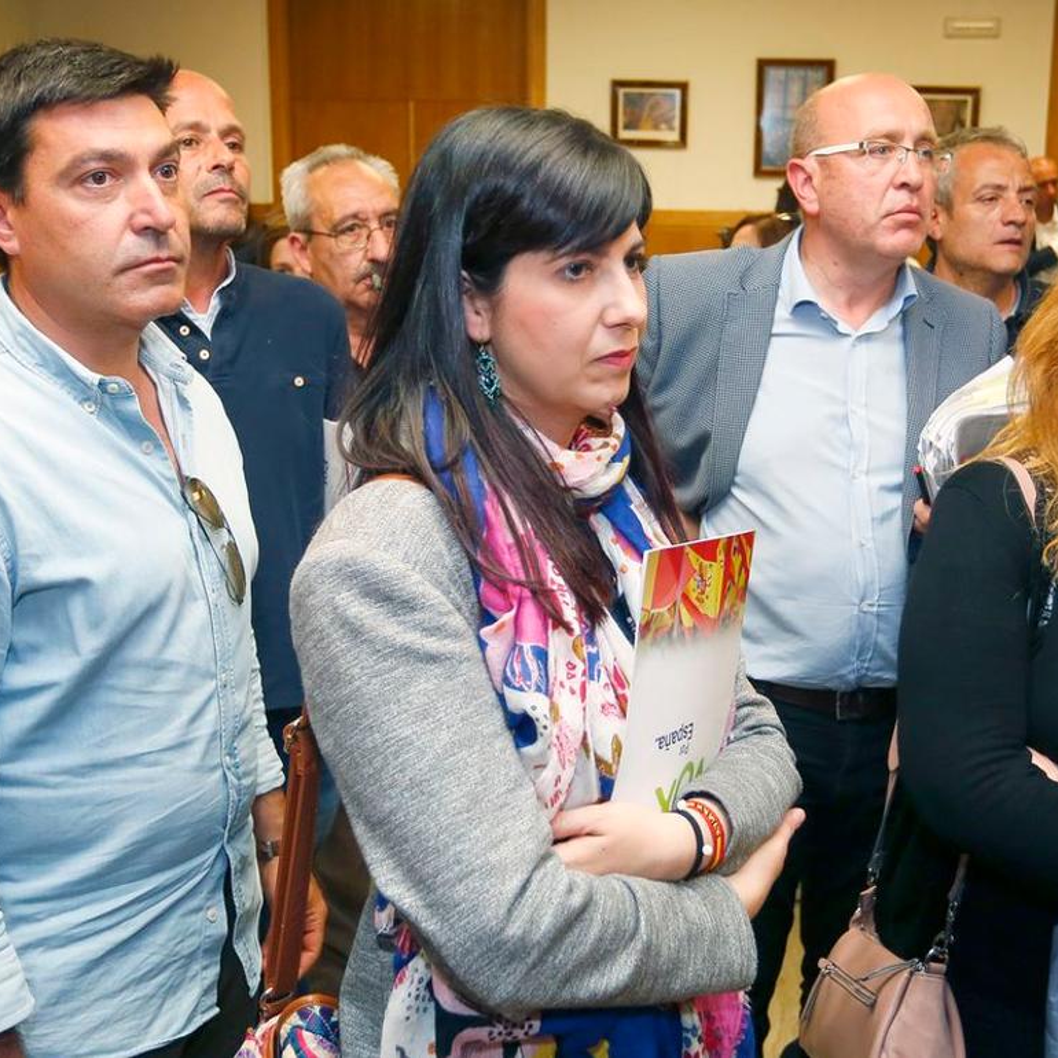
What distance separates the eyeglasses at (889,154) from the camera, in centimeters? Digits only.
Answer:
245.4
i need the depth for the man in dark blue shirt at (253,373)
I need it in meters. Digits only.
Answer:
2.335
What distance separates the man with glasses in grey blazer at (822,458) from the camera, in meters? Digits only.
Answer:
2.330
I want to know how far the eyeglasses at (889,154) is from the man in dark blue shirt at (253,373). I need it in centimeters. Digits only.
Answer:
80.8
